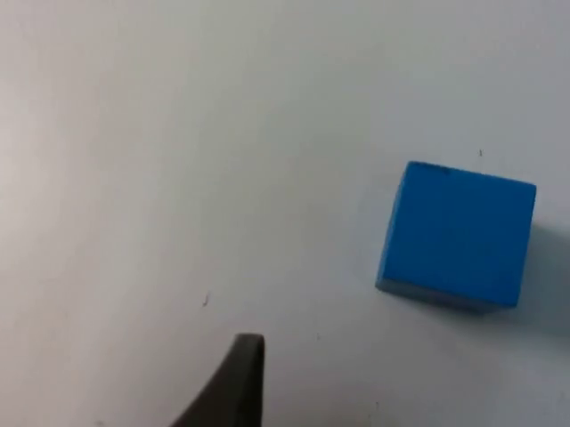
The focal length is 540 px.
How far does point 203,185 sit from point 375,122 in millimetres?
96

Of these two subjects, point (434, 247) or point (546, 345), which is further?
point (546, 345)

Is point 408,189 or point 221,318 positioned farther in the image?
point 221,318

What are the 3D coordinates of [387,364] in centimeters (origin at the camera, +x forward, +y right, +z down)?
(25.4, 4.8, 6.3)

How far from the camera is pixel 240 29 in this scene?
304 millimetres

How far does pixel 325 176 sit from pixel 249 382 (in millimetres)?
195

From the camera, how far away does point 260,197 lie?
28.0 centimetres

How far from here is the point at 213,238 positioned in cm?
27.8

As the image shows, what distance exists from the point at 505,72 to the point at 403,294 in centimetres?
12.9

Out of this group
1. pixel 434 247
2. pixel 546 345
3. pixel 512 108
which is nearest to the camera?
pixel 434 247

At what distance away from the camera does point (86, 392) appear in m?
0.265

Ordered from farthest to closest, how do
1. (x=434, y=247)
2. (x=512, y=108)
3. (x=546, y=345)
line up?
(x=512, y=108) → (x=546, y=345) → (x=434, y=247)

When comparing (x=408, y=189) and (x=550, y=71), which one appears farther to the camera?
(x=550, y=71)

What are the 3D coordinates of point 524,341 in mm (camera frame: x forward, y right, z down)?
(250, 109, 51)

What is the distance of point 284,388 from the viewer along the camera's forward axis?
257 mm

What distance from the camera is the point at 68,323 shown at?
275mm

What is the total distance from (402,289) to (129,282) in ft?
0.447

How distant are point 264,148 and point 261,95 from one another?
3.0 centimetres

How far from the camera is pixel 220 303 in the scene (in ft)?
0.883

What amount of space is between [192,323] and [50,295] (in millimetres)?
76

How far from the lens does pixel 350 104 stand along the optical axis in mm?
287

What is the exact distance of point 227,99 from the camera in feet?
0.968

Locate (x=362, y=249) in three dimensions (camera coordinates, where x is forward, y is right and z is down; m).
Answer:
(0.268, 0.039, 0.010)
